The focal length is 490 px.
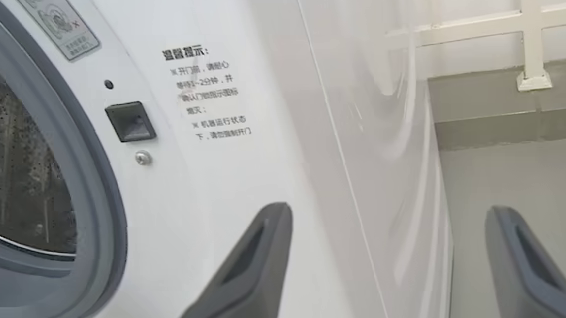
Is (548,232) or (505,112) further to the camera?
(505,112)

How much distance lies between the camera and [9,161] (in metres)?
0.639

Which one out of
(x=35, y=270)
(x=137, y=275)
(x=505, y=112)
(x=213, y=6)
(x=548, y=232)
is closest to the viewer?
(x=213, y=6)

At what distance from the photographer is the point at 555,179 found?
736 mm

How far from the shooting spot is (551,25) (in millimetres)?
787

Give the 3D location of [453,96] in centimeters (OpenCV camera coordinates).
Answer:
(33.9, -12.3, 92.7)

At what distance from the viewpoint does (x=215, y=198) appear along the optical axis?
0.819ft

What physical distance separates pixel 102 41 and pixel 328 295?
167mm

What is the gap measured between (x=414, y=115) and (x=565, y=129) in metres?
0.487

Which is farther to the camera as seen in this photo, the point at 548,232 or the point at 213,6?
the point at 548,232

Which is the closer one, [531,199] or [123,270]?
[123,270]

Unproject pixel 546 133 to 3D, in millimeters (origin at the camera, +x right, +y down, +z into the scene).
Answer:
(474, -44, 813)

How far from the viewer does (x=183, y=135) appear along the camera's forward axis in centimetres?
23.5

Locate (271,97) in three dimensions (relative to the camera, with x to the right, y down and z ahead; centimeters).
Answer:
(-0.4, -2.6, 20.9)

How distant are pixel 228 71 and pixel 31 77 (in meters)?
0.123

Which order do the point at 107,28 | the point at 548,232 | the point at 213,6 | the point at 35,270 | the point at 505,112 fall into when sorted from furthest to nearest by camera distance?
the point at 505,112 > the point at 548,232 > the point at 35,270 > the point at 107,28 > the point at 213,6

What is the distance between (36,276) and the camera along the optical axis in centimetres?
42.5

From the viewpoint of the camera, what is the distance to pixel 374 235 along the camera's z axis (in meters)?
0.320

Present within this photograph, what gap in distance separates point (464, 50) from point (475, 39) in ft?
0.100

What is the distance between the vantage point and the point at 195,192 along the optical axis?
255 millimetres

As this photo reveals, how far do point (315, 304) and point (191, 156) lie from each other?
103 mm

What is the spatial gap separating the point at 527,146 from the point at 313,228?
73.3cm

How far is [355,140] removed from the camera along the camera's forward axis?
29.5 cm
